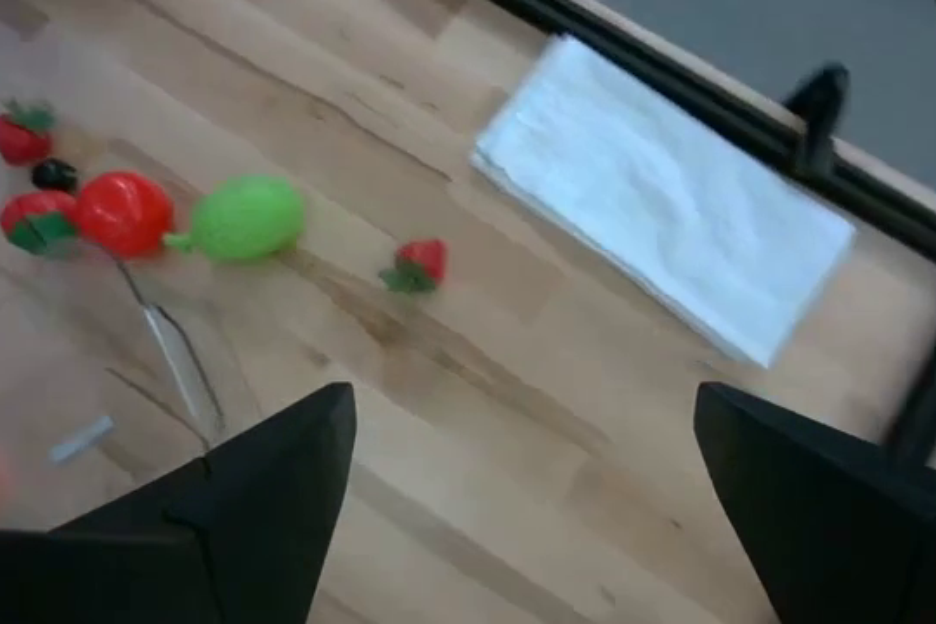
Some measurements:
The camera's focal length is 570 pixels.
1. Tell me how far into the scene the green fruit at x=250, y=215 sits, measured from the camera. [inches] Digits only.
13.4
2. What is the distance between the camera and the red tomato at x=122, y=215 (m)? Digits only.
0.344
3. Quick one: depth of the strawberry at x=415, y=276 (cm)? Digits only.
35.1
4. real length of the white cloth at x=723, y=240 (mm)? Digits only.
239
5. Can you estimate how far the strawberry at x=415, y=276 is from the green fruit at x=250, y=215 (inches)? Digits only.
4.1
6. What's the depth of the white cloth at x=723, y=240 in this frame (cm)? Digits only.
37.1
